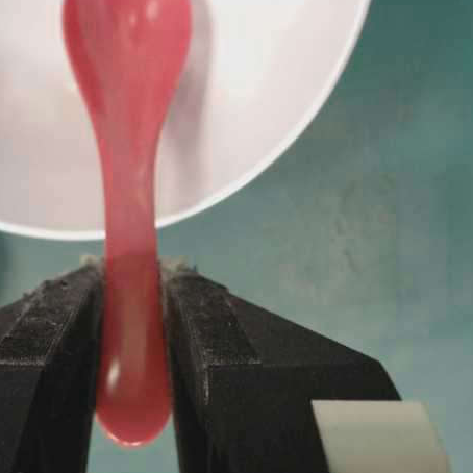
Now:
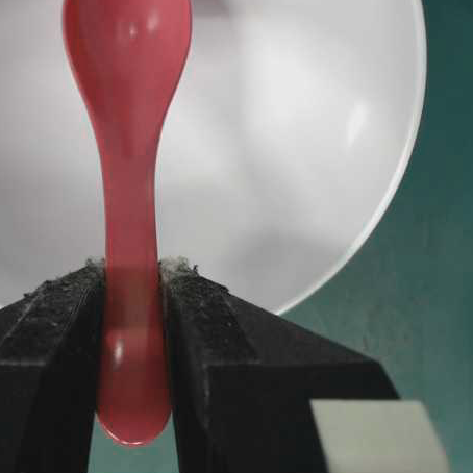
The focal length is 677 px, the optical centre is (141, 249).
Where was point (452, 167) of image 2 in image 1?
[431, 27]
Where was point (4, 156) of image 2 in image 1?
out of view
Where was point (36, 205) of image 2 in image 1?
out of view
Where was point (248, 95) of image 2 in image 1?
out of view
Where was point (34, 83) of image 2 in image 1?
out of view
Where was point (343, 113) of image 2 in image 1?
out of view
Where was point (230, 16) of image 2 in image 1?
out of view
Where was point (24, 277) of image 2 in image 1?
out of view
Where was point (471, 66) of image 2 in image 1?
out of view
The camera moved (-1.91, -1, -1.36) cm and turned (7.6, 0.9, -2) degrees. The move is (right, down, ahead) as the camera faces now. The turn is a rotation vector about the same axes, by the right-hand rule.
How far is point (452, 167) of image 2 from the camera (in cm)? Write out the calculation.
Same point in image 1: (431, 27)
Lens distortion: small
With the camera's turn undone = (431, 27) rotated by (-7.6, -0.9, 2) degrees = (415, 133)
Parallax in x = 415 - 452 = -37 px
Pixels from centre = 415 - 141 = 274 px
Depth = (focal length * move right - pixels from centre * move ahead) / parallax = (677 * (-1.91) - 274 * (-1.36)) / (-37) = (-1293.07 - (-372.64)) / (-37) = -920.43 / (-37) = 24.9 cm
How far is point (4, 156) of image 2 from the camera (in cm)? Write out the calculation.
Same point in image 1: out of view, so can't triangulate
Estimated depth ≈ 23.5 cm
